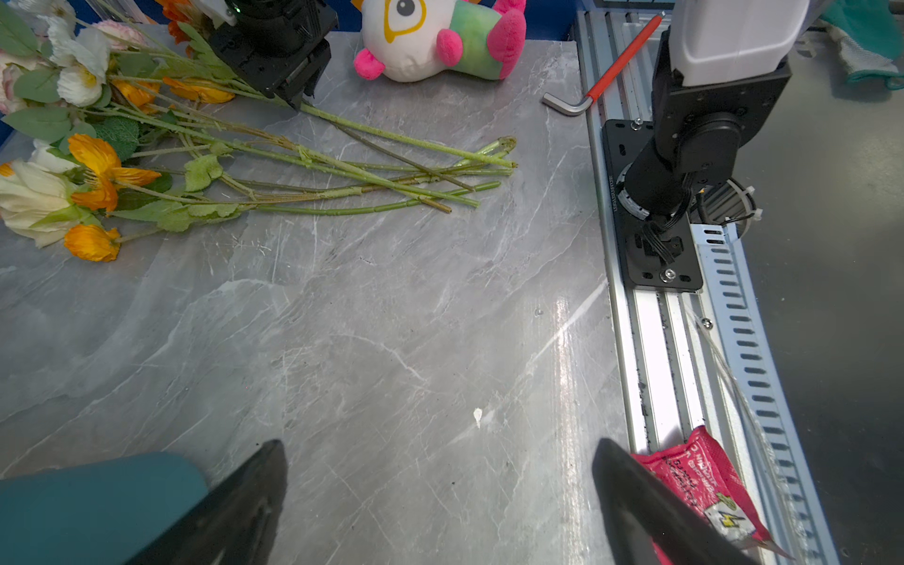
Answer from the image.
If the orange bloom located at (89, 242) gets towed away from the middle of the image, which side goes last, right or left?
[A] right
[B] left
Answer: A
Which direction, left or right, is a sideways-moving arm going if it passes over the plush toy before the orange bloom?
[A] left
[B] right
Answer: A
